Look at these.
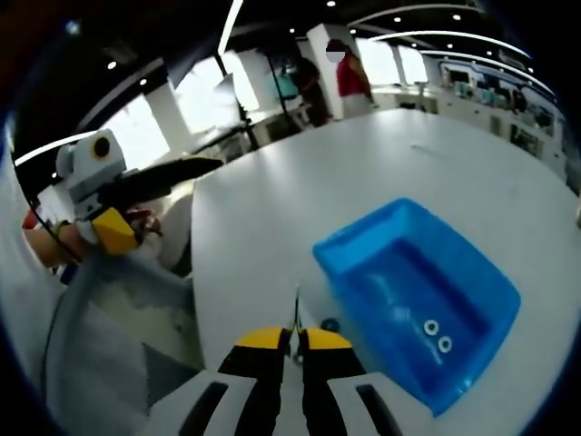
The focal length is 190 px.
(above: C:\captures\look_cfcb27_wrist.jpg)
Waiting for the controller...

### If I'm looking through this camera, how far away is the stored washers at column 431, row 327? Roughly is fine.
roughly 12 cm

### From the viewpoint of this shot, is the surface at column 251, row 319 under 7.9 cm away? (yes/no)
no

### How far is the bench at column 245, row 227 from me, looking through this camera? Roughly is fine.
roughly 32 cm

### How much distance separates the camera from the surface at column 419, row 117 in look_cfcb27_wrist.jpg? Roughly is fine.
roughly 62 cm

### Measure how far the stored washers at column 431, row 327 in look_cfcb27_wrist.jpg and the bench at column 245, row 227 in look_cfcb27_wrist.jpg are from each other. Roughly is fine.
roughly 30 cm

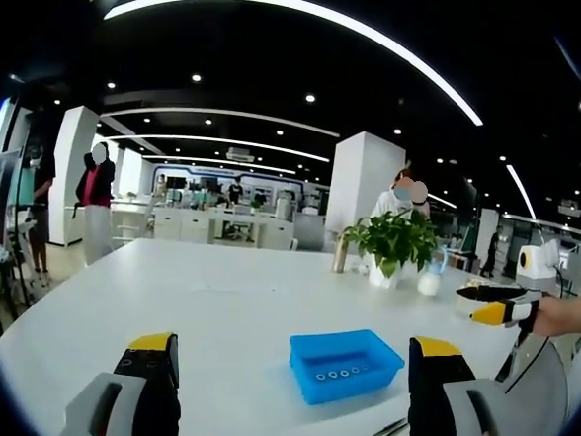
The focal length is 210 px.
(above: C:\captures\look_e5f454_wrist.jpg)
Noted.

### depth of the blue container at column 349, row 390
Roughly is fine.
roughly 21 cm

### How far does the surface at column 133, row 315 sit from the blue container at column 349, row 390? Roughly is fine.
roughly 45 cm

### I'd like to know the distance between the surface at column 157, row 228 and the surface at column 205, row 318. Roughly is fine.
roughly 244 cm

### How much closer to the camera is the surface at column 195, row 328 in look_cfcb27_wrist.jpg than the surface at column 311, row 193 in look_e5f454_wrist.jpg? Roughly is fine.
487 cm

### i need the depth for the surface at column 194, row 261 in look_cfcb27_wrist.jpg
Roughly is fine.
roughly 29 cm

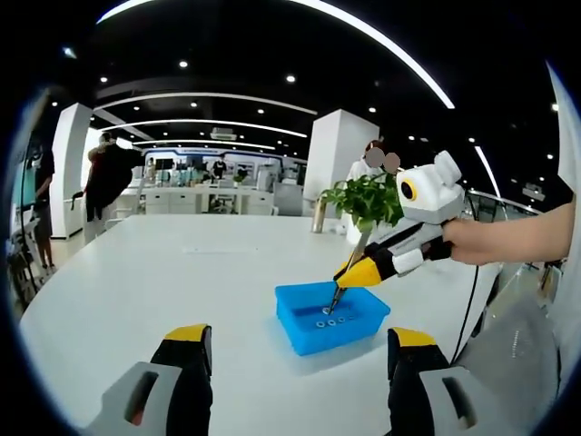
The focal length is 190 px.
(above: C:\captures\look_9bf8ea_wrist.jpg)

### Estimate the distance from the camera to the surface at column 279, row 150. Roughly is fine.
roughly 462 cm

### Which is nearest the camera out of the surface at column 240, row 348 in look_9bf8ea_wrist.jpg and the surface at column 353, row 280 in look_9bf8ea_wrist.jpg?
the surface at column 353, row 280 in look_9bf8ea_wrist.jpg

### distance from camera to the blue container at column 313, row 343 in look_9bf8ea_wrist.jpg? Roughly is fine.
roughly 23 cm

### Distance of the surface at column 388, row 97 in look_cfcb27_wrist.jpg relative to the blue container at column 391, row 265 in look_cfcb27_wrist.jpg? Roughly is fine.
roughly 304 cm

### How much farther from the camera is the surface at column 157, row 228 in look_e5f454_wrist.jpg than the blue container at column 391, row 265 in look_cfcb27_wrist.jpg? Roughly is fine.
211 cm

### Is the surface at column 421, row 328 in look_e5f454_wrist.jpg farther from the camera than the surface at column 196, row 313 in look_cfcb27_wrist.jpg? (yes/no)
yes

